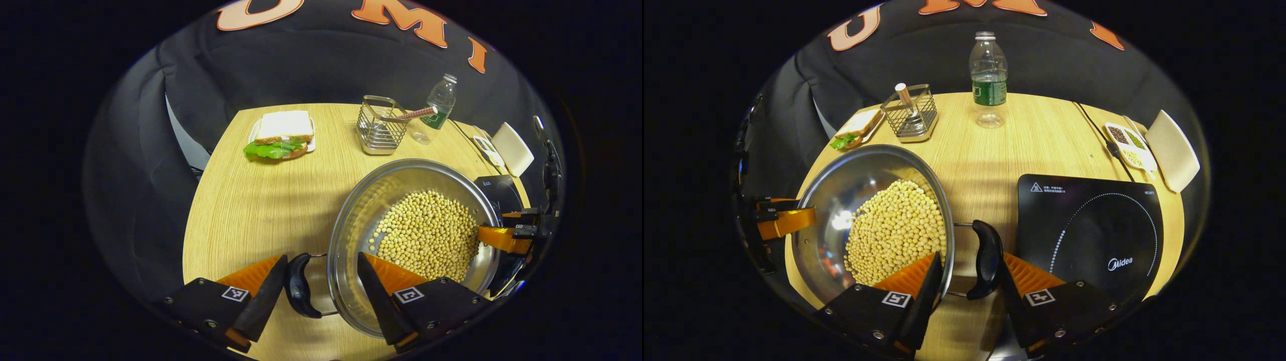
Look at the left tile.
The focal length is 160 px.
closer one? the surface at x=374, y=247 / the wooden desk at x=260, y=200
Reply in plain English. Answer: The surface at x=374, y=247 is in front.
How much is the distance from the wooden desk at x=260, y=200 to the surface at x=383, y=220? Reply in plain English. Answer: That's roughly 19 cm.
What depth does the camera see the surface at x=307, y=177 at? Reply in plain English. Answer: Somewhere near 26 cm.
